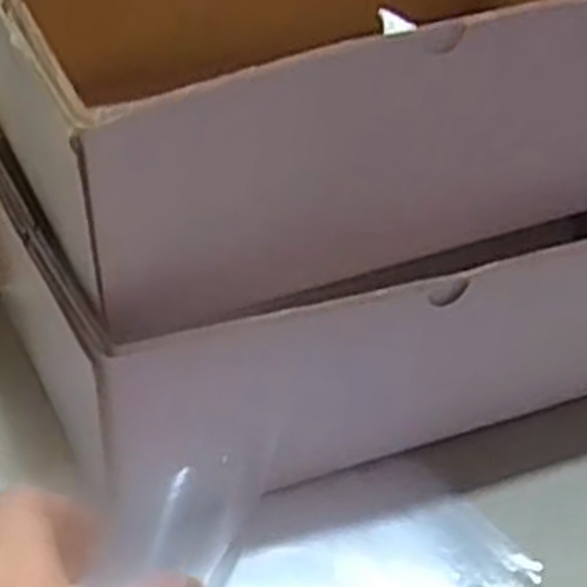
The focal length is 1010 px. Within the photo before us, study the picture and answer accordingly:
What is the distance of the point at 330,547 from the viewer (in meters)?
0.431

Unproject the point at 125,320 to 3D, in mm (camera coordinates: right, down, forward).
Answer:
(-76, 12, 454)

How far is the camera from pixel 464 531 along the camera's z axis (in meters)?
0.452

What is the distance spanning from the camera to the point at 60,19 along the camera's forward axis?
1.649ft

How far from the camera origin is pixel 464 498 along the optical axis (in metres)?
0.472

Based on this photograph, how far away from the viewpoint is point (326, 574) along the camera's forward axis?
419 millimetres

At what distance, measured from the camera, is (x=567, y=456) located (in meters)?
0.503

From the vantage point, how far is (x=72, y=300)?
0.404 metres

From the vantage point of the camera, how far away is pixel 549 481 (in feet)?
1.590

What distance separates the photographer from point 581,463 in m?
0.498
